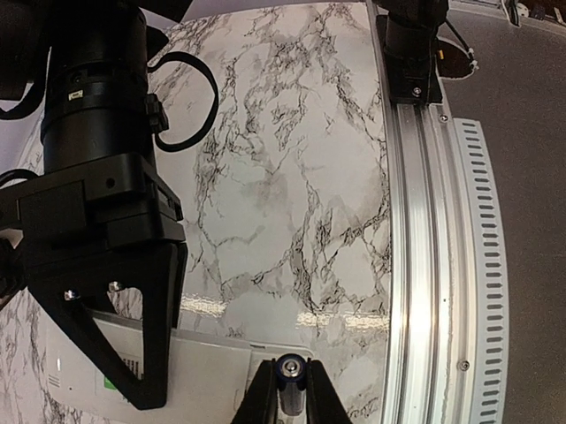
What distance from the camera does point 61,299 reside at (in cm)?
9.0

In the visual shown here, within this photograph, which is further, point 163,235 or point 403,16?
point 403,16

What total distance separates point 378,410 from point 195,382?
0.19 m

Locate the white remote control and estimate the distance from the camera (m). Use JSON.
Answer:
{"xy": [190, 381], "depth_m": 0.117}

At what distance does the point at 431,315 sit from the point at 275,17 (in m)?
0.51

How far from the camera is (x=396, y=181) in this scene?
300 millimetres

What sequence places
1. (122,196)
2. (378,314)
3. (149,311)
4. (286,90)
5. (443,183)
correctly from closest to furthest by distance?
(122,196)
(149,311)
(378,314)
(443,183)
(286,90)

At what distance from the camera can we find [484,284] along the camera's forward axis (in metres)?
0.25

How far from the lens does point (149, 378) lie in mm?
106

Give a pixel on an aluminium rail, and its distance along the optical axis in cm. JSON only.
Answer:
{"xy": [424, 266], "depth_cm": 26.5}

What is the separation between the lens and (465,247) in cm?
26.3

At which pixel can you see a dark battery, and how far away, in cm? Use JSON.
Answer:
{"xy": [292, 375], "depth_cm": 8.4}

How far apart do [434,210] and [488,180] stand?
8.2 cm

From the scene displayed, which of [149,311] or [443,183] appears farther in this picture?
[443,183]

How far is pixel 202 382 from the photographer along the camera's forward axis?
4.67 inches

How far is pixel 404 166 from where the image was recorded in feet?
1.00

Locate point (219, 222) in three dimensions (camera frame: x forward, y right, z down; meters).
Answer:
(0.317, -0.074, 0.004)

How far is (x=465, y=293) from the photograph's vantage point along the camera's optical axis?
0.25m

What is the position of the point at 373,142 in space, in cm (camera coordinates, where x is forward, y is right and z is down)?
(32.1, 9.6, -8.5)

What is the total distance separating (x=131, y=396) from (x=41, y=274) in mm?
66
